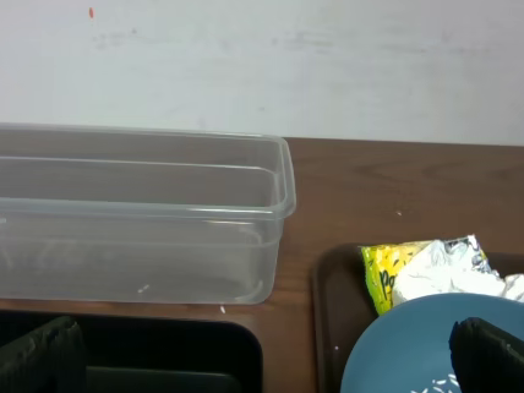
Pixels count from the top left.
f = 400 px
Is the large blue bowl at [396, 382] leftward or rightward of the gripper?
A: right
B: left
=> A
What's the depth of the large blue bowl in this frame?
A: 5.7 inches
B: 9.9 inches
C: 3.3 inches
=> B
How far above or below the gripper's pointing line does the large blue bowl sit in the in-hand camera?
A: down by 5.7 inches
B: up by 5.7 inches
=> A
